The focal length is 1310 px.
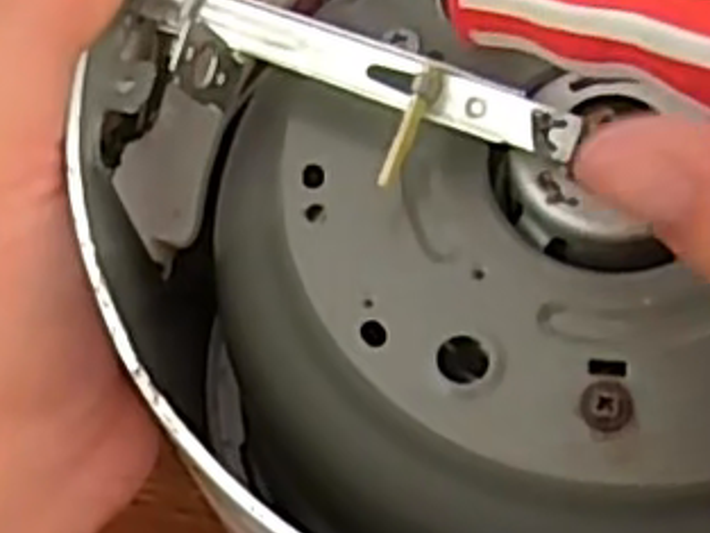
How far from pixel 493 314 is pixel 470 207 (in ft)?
0.08

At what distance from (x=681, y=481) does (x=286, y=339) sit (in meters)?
0.08

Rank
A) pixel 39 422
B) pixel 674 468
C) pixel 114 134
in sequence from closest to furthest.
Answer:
pixel 674 468, pixel 39 422, pixel 114 134

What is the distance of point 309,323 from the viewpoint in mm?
260

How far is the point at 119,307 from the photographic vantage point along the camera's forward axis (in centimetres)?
23.5

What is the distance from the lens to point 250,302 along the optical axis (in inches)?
10.86

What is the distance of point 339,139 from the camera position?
0.28 m

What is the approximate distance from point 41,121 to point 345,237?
0.07 metres

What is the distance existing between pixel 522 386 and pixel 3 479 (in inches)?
4.16

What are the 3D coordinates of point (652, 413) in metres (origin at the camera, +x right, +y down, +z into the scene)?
(0.054, 0.027, 0.242)

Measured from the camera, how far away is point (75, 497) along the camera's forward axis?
279mm

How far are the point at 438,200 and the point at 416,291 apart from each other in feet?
0.07

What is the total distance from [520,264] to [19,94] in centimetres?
10.3

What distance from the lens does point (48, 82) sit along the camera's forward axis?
9.91 inches

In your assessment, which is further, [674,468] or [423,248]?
[423,248]

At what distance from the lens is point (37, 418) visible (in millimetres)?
262

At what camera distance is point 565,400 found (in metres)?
0.24

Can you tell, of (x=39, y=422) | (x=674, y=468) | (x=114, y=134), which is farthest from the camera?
(x=114, y=134)

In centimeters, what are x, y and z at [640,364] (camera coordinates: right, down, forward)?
(5.3, 1.8, 24.7)

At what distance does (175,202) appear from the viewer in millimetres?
324

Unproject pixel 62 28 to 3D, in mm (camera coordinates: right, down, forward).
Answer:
(-58, -47, 253)
